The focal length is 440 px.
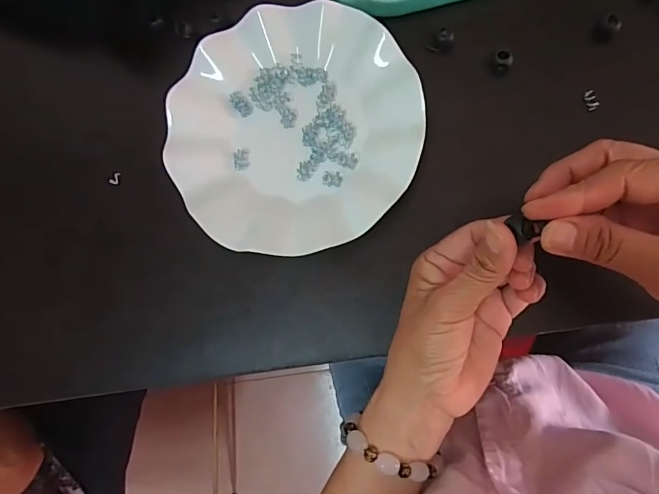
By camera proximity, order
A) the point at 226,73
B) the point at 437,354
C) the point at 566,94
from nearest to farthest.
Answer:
the point at 437,354 → the point at 566,94 → the point at 226,73

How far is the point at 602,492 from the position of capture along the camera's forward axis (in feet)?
0.749

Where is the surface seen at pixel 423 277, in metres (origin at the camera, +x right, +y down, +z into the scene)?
(0.057, 0.018, 0.263)

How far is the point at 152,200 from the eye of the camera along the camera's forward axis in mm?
355

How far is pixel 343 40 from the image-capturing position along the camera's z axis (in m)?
0.327

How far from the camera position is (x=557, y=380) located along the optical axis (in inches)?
14.50

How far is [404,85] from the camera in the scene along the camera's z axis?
1.017ft

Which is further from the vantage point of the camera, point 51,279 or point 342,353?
point 51,279

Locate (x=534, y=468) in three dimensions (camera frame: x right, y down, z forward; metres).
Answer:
(0.123, 0.133, 0.258)

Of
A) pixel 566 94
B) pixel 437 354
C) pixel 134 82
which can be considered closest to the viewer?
pixel 437 354

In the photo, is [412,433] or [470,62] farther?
[470,62]

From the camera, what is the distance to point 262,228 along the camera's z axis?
0.319 meters

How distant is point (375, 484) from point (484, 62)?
29.9 cm

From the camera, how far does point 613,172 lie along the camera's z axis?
19.1 centimetres

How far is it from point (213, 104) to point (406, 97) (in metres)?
0.146

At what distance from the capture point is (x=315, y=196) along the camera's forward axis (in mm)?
323

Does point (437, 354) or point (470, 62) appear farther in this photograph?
point (470, 62)

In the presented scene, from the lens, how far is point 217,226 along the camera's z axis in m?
0.320

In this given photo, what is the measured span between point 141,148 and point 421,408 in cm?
29.5

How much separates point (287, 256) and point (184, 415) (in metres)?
0.736

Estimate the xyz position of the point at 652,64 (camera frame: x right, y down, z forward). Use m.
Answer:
(0.236, -0.134, 0.298)

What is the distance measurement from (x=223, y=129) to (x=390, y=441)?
24.8 centimetres

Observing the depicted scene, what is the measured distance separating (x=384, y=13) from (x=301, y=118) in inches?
3.90
